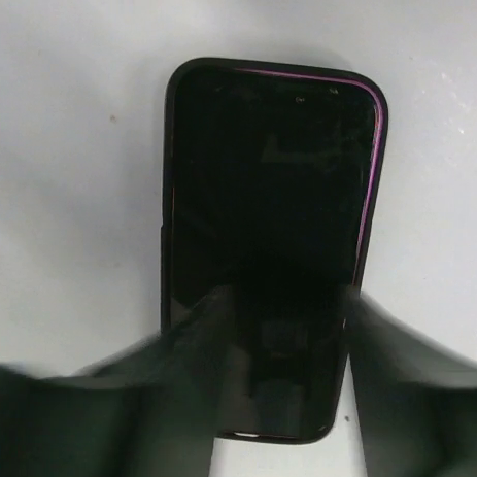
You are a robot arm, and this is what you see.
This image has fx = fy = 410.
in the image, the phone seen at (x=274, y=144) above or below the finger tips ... above
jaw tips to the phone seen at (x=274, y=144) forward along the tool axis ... 1in
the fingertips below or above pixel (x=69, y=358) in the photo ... above
